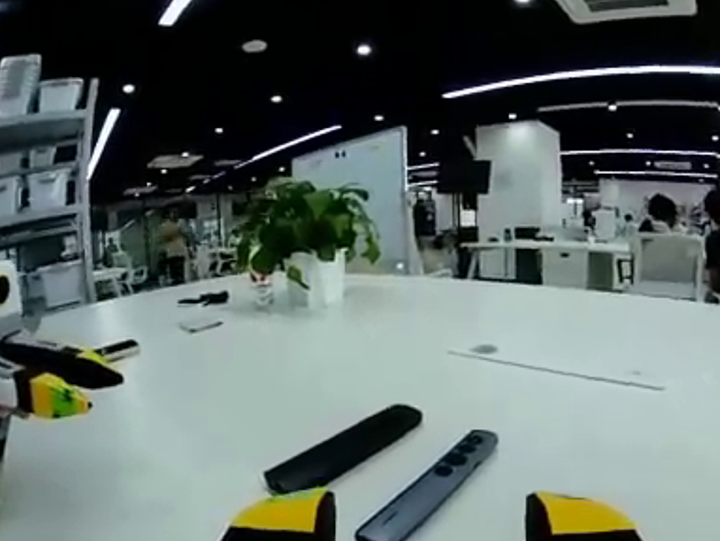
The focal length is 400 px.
What distance separates point (151, 155) from the camera? -> Point (151, 155) is at a depth of 563.6 cm.
Depth to point (679, 472), please. -> The distance from the camera to point (679, 472) is 19.0 cm.
please estimate depth for the remote seen at (343, 447) -> The z-distance from the camera to the remote seen at (343, 447) is 28.3 cm.
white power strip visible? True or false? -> false
